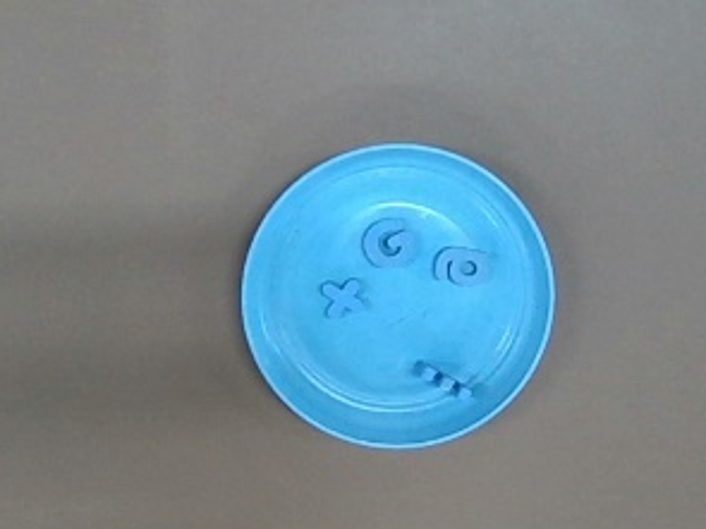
Estimate how far from the lens the spot at column 142, row 345 is.
1: 61.6cm 2: 109.9cm
1
From where this photo was taken, how far away is the spot at column 496, row 106?
1: 111.9cm 2: 59.0cm 3: 212.5cm
2
What's the spatial distance between the spot at column 611, row 82 and the spot at column 494, row 412?
1: 12.6cm 2: 22.3cm 3: 68.9cm 4: 39.2cm
2
Can you tell how far the spot at column 34, row 309 is from the camera?
1: 489.0cm 2: 244.5cm 3: 122.3cm 4: 61.1cm
4
Please report the distance between the lens and the spot at column 317, row 63.
1: 143.5cm 2: 37.2cm 3: 58.4cm 4: 91.5cm
3
Distance of the spot at column 611, row 82 from the lens?
1: 36.3cm 2: 58.7cm 3: 94.8cm
2
For the log: distance between the spot at column 142, row 345 and the spot at column 34, row 309?
1: 3.5cm 2: 7.5cm
2
